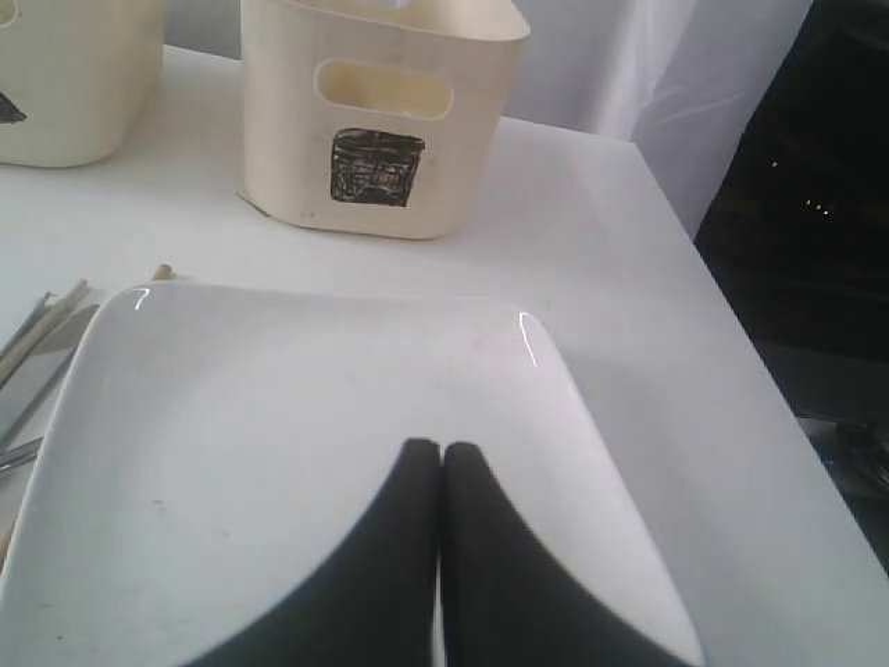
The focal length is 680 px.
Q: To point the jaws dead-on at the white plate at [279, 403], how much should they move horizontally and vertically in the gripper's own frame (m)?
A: 0.079 m left, 0.095 m down.
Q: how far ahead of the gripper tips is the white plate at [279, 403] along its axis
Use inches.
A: ~8.1 in.
